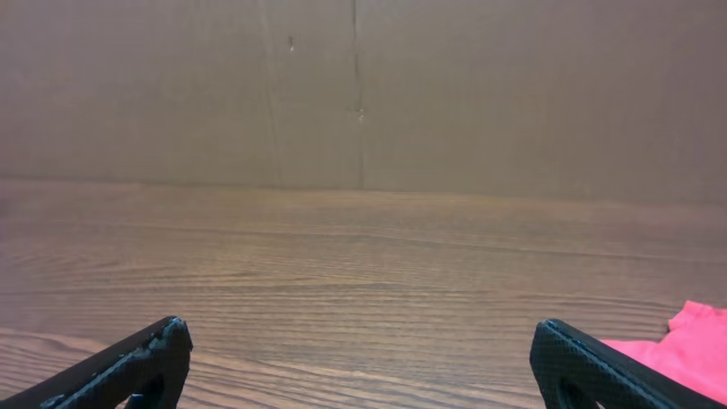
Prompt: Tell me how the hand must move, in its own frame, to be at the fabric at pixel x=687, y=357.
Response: 0.271 m right / 0.171 m down / 0.153 m forward.

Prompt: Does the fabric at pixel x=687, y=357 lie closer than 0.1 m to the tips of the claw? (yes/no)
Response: No.

